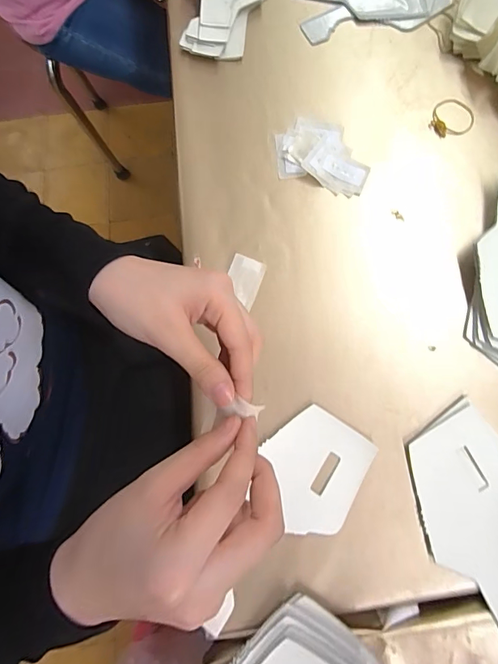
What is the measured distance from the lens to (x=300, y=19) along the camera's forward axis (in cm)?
39.4

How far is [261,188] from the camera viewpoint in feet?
1.30

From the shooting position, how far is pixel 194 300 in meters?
0.25

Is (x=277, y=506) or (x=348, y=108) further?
(x=348, y=108)

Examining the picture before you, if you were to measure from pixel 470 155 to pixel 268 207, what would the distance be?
226mm

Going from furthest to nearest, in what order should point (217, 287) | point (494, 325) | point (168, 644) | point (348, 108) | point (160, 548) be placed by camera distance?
1. point (168, 644)
2. point (348, 108)
3. point (494, 325)
4. point (217, 287)
5. point (160, 548)

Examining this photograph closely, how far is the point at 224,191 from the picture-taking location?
1.314ft

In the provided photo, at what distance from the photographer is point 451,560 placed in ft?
1.21

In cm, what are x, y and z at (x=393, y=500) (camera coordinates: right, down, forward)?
(12.7, 13.3, 37.9)

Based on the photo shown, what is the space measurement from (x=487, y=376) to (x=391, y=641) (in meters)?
0.22

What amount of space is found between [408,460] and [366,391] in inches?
2.56

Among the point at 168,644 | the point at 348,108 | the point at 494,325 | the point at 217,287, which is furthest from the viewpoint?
the point at 168,644

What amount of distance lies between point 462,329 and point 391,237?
110 millimetres

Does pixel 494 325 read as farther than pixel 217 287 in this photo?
Yes

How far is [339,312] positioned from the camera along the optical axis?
39.0cm

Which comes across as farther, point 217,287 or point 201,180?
point 201,180

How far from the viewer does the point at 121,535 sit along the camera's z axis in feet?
0.80

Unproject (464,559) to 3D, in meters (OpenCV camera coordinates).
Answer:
(0.179, 0.173, 0.368)

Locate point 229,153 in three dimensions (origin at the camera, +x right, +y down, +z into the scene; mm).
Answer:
(-20, -200, 404)

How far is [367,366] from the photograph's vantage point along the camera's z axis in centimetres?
38.3

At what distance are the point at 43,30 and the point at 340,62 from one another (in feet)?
1.70

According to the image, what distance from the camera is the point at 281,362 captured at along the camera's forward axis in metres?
0.39

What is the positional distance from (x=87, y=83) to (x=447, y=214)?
1137 mm
